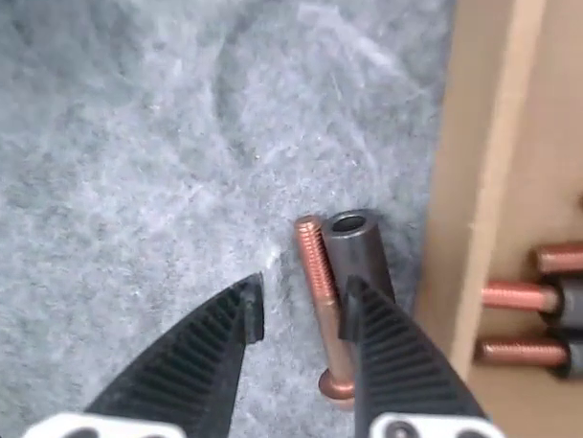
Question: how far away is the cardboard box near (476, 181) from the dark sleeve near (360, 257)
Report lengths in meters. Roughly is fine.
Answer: 0.04 meters.

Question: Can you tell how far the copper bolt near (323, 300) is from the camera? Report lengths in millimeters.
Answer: 141 millimeters.

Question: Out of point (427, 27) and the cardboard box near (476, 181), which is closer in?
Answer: The cardboard box near (476, 181).

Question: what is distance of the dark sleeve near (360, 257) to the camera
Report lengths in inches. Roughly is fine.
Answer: 5 inches.

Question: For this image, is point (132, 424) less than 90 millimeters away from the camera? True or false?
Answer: True.

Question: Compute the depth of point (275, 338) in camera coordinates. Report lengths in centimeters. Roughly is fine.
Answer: 16 centimeters.

